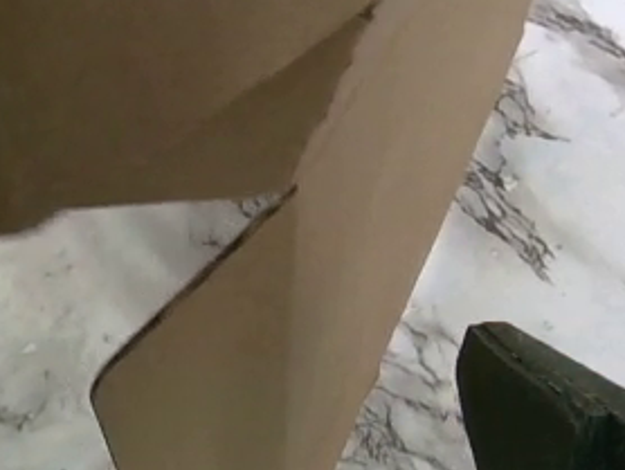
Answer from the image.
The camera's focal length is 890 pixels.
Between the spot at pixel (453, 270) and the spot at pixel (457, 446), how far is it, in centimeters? 5.9
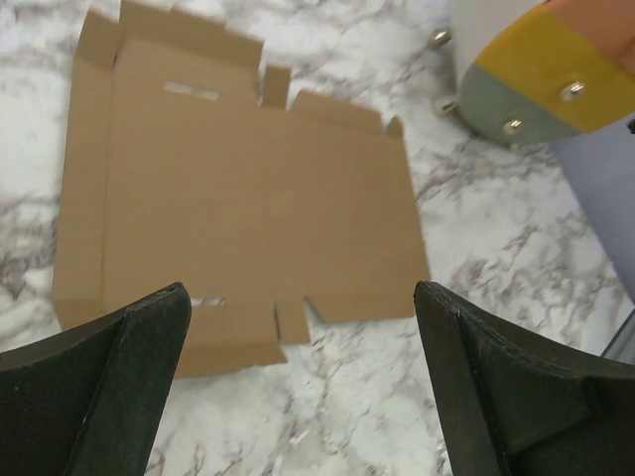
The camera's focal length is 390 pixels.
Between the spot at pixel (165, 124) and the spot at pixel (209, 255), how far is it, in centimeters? 12.2
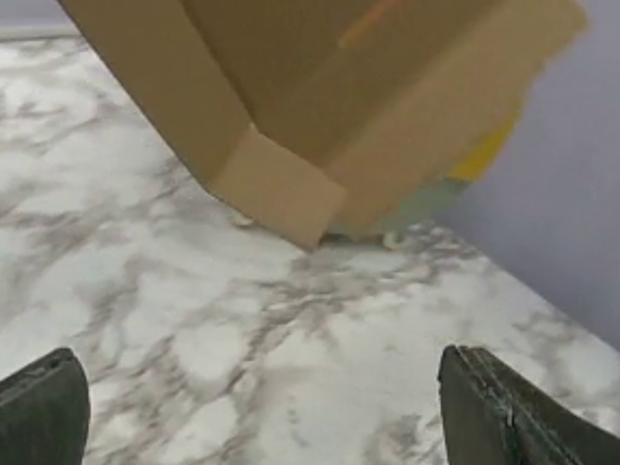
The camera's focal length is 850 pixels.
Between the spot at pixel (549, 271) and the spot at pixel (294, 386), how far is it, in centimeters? 41.2
